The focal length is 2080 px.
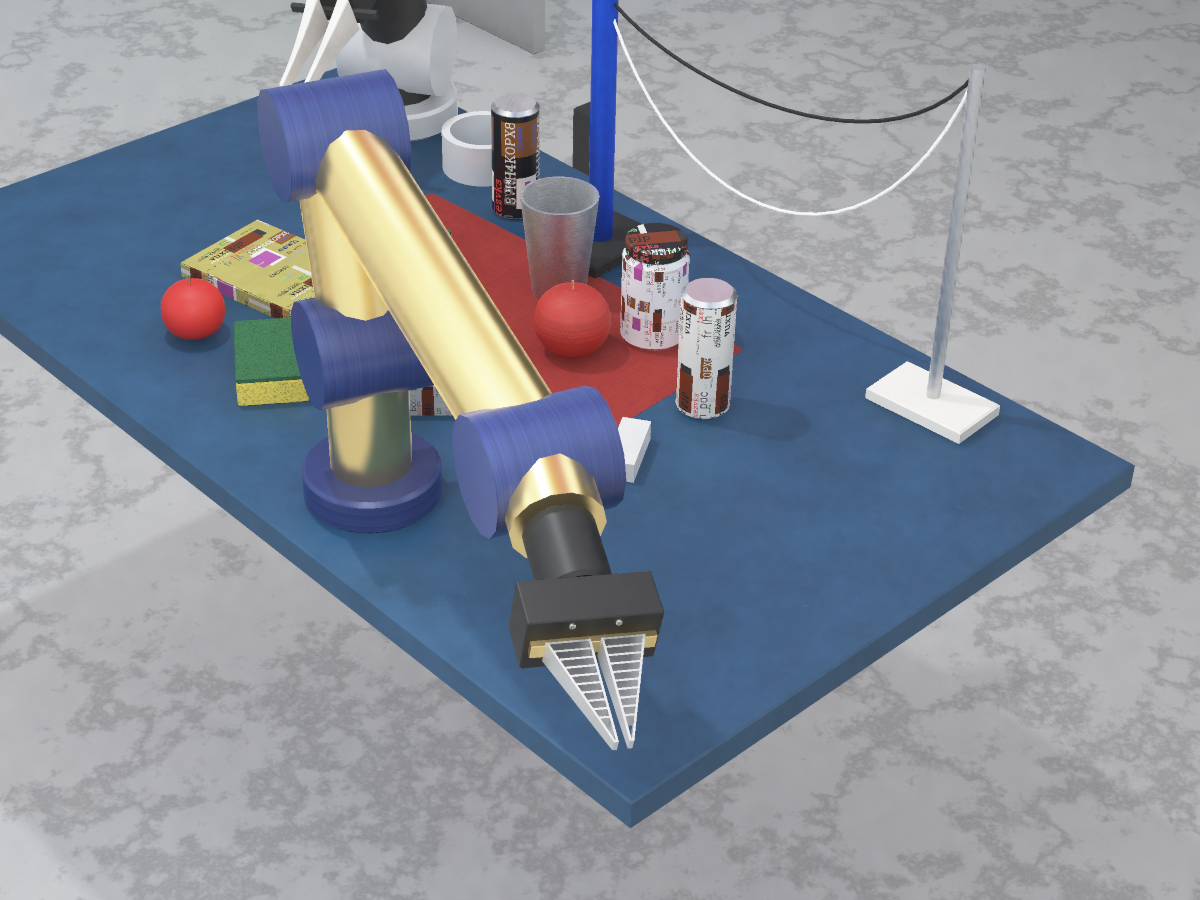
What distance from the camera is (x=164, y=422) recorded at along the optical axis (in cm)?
200.1

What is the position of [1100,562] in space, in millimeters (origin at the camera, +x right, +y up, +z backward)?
(723, -163, -3009)

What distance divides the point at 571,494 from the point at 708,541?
36.6cm

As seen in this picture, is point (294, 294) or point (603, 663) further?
point (294, 294)

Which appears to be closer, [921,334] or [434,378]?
[434,378]

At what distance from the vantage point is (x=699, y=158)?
398.8 centimetres

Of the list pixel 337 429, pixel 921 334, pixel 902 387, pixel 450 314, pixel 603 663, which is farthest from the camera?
pixel 921 334

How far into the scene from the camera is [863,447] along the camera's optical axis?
6.528 ft

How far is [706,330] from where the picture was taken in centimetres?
195.6

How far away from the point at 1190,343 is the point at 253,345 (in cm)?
196.0

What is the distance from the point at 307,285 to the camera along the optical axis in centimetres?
217.5

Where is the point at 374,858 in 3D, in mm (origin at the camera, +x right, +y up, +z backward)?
(-273, -494, -2517)

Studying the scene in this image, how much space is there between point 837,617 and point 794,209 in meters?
2.136

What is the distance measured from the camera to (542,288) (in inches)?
85.80

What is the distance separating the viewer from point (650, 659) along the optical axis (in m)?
1.738

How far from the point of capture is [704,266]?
2257mm

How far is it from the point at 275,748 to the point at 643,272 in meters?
0.943
